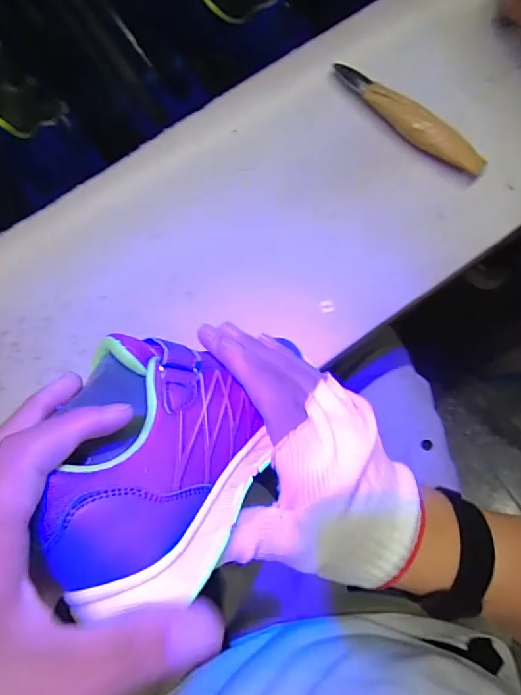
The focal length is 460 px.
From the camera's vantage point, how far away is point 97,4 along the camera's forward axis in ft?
1.54

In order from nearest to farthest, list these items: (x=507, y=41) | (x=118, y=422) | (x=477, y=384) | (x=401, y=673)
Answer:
(x=118, y=422), (x=401, y=673), (x=507, y=41), (x=477, y=384)

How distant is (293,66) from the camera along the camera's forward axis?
0.44 m

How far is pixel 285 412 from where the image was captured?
0.24 metres

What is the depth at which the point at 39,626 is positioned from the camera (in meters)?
0.16

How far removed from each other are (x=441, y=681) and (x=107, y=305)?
0.38 metres

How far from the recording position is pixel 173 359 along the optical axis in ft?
0.83

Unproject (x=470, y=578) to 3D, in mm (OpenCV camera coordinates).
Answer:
(127, 140, 280)

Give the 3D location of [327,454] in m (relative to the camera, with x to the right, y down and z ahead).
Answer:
(0.035, 0.057, 0.245)

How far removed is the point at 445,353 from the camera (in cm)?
118.4

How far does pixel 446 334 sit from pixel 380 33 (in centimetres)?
84.7

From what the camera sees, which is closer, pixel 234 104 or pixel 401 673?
pixel 401 673

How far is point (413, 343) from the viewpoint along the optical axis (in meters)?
1.20

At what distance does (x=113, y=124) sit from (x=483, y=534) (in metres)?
0.53

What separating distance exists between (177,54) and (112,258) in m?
0.26

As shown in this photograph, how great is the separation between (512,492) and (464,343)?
0.37m

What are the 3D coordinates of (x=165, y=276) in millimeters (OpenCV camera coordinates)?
(-84, -63, 408)

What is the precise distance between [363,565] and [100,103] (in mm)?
521

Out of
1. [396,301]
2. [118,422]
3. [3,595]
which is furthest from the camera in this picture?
[396,301]

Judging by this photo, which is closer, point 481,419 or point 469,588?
point 469,588

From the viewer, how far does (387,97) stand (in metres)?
0.42

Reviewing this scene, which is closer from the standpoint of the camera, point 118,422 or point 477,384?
point 118,422

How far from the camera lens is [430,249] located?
414 mm
